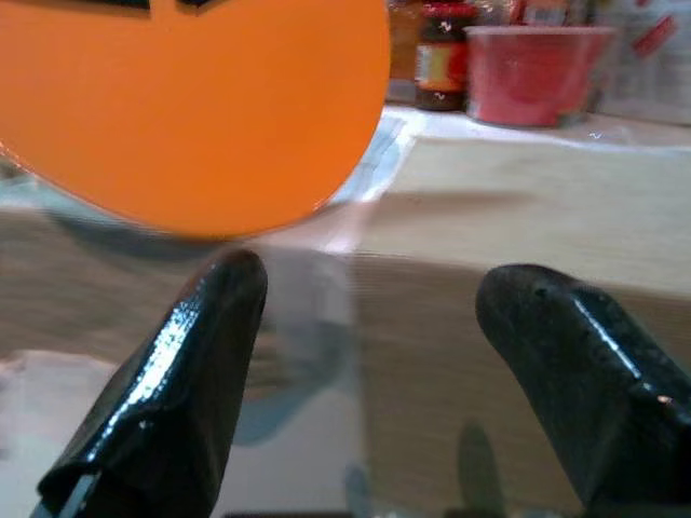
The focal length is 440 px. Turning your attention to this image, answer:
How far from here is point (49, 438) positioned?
0.24m

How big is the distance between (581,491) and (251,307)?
0.219ft

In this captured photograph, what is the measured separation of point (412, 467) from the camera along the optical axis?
0.673 feet

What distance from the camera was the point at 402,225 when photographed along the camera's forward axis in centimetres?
19.2

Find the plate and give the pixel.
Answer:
[195,108]

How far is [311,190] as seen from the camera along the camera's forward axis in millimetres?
194

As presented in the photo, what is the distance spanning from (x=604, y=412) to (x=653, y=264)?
0.12 metres

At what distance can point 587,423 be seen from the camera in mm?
67

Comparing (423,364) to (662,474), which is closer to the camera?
(662,474)

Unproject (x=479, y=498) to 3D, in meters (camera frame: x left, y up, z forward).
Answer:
(-0.062, -0.112, 0.197)

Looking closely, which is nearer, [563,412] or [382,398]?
[563,412]

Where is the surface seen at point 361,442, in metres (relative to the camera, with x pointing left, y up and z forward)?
(-0.008, -0.092, 0.211)

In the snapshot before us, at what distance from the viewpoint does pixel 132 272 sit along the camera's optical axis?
18.4 cm

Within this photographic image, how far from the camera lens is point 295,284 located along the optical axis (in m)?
0.17

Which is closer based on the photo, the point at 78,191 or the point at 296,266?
the point at 78,191

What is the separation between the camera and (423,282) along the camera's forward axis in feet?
0.52

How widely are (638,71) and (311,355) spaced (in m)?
0.44

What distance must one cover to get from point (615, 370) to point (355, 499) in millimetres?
208
